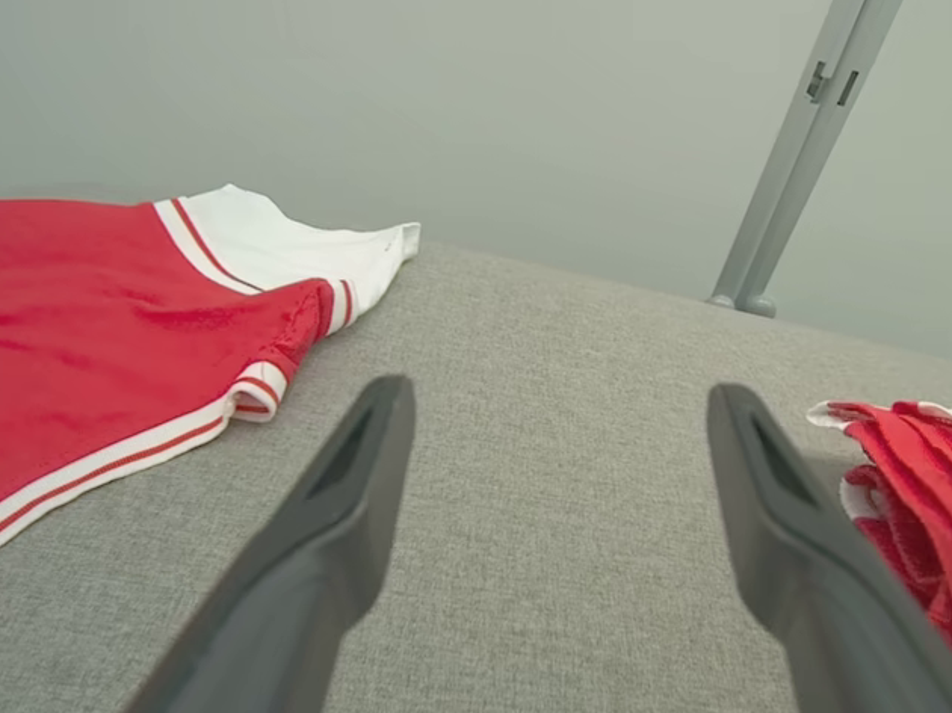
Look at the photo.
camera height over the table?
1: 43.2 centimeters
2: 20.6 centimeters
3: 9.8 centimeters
2
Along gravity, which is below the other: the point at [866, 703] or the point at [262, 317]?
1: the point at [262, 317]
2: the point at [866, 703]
1
